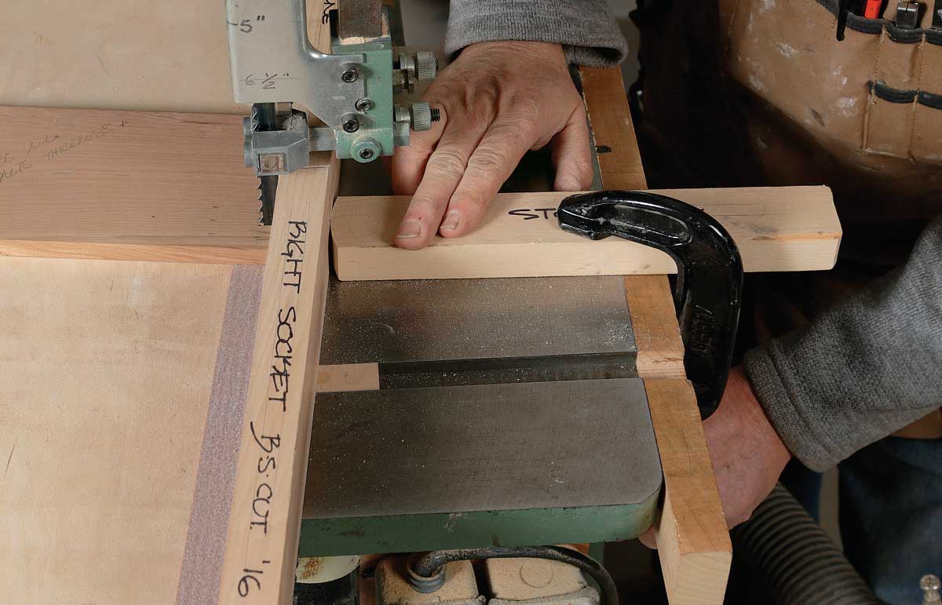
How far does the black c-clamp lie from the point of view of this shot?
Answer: 37.1 inches
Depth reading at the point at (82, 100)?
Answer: 41.7 inches
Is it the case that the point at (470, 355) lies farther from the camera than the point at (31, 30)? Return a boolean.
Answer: false
